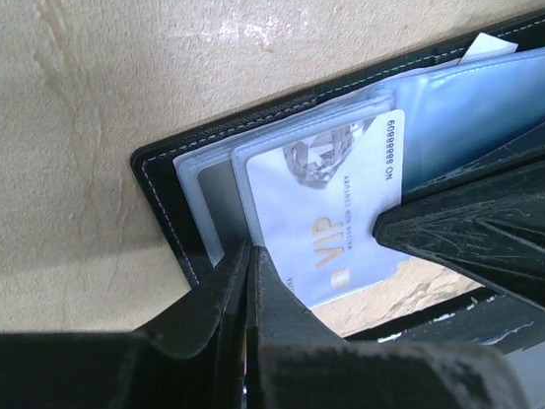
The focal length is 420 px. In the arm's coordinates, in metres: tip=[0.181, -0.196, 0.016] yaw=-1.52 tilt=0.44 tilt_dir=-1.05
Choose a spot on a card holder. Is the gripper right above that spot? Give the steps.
Card holder: at (540, 29)
Going straight down, the gripper lands at: (239, 232)
Error right in the picture ≈ 0.110 m
Error up in the picture ≈ 0.065 m
Picture right, in the arm's axes = (cos(yaw), sin(yaw)) = (cos(-1.52), sin(-1.52)) = (0.051, -0.999)
Picture up, in the arm's axes = (-sin(yaw), cos(yaw)) = (0.999, 0.051)
Move = error right * picture right + error up * picture up = 0.110 * (0.051, -0.999) + 0.065 * (0.999, 0.051) = (0.071, -0.107) m
Target = tip + move = (0.181, -0.196) + (0.071, -0.107) = (0.252, -0.303) m
Distance to move = sqrt(0.071^2 + (-0.107)^2) = 0.128 m
Lined up (within 0.02 m)? 0.128 >= 0.02, so no
